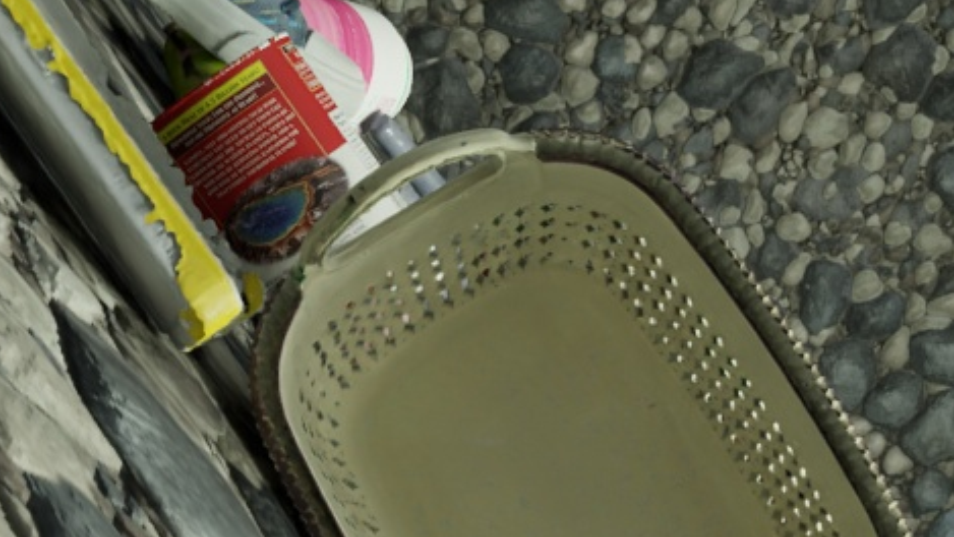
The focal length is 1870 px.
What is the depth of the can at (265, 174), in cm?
85.1
